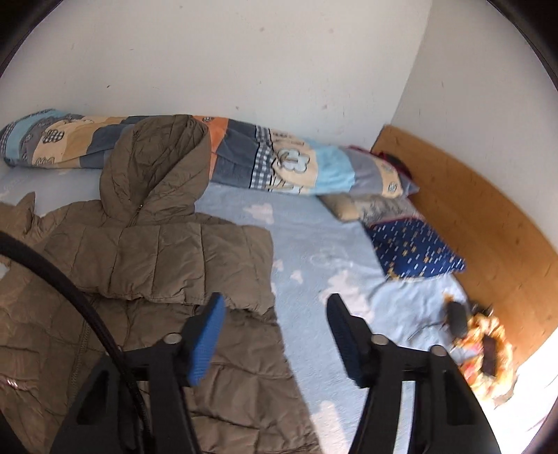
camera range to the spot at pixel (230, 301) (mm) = 251
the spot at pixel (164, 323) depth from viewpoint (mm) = 216
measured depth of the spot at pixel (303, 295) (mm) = 370
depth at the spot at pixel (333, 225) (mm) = 635
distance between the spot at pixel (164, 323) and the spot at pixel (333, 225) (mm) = 540
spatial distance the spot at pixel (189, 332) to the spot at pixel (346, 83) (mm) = 1233
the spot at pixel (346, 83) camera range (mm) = 863
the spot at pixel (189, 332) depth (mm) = 77
